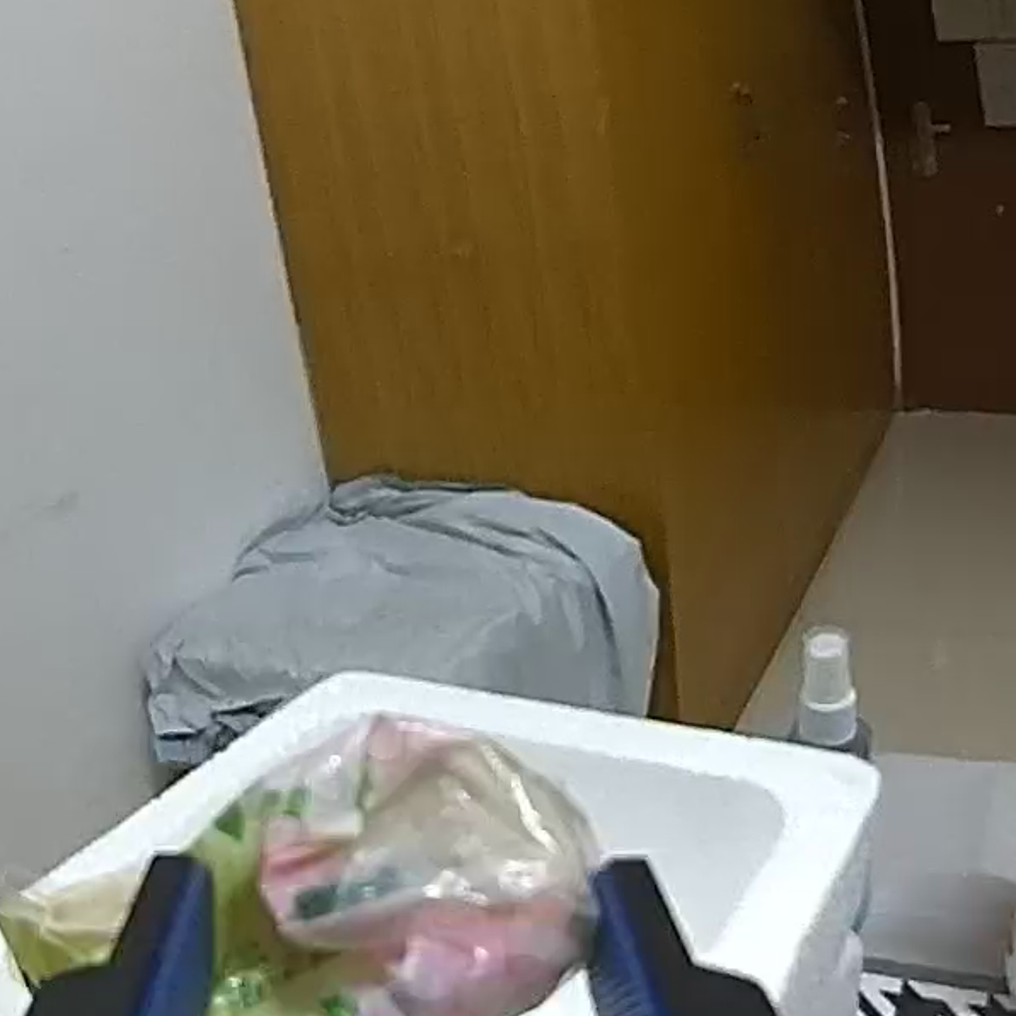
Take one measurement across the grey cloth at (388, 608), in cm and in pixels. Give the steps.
Real size ≈ 69.4 cm
Edge pixels: (162, 634), (650, 579)
Apparent size = √((650 - 162)² + (634 - 579)²) = 491 px
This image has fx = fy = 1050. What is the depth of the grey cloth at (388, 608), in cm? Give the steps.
Distance = focal length · real size / apparent size = 1050 · 69.4 / 491 = 148.4 cm
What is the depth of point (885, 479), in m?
2.93
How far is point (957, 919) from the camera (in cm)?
38.0
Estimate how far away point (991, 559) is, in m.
2.33
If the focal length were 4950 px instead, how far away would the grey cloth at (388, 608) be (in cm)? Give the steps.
Distance = focal length · real size / apparent size = 4950 · 69.4 / 491 = 699.7 cm
